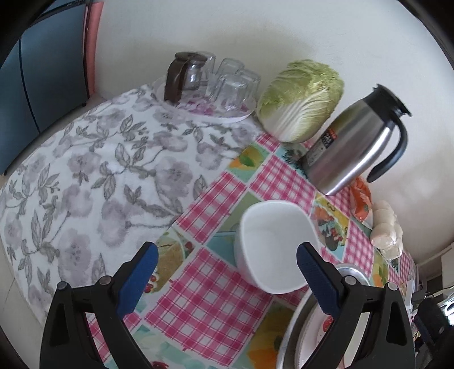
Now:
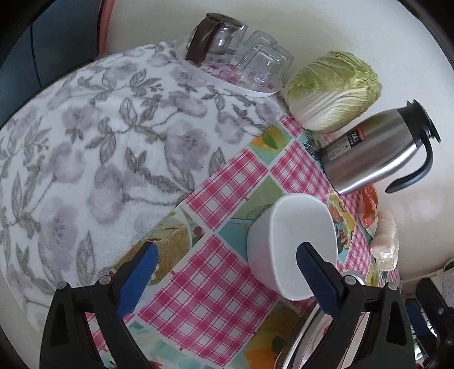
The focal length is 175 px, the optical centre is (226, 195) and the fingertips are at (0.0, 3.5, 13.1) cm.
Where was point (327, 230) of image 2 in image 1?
[306, 230]
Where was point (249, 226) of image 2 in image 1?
[234, 237]
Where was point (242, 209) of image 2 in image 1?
[226, 223]
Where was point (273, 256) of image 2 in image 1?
[249, 261]
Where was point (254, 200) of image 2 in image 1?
[237, 214]
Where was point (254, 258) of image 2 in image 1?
[240, 264]
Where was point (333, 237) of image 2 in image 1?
[312, 235]
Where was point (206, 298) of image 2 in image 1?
[202, 301]
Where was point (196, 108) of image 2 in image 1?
[178, 144]
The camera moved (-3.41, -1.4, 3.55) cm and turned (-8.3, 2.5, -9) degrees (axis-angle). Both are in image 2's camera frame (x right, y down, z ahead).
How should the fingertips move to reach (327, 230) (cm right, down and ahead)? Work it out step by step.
Match in image 1: (306, 230)
Lens distortion: too large to triangulate
Estimated depth ≈ 18.8 cm
Right of the camera ≈ 12.6 cm
Down from the camera ≈ 4.4 cm
Offset = (right, down, depth) - fingertips = (12.6, 4.4, 18.8) - (0.0, 3.5, 13.1) = (12.6, 0.9, 5.7) cm
If I closed now, would that point be between the fingertips? no
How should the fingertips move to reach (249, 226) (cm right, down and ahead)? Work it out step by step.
Match in image 1: (234, 237)
Lens distortion: small
With the camera's turn undone = (234, 237) rotated by (8.3, -2.5, 9) degrees = (222, 211)
Disparity in x = 222 - 249 = -27 px
Pixels from centre = 222 - 226 = -4 px
Depth = (focal length * move right - pixels from centre * move ahead) / disparity = (175 * (-3.41) - (-4) * 3.55) / (-27) = (-596.75 - (-14.2)) / (-27) = -582.55 / (-27) = 21.6 cm
Right of the camera ≈ 2.9 cm
Down from the camera ≈ 4.0 cm
Offset = (right, down, depth) - fingertips = (2.9, 4.0, 21.6) - (0.0, 3.5, 13.1) = (2.9, 0.5, 8.5) cm
If I closed now, would that point be between the fingertips? no
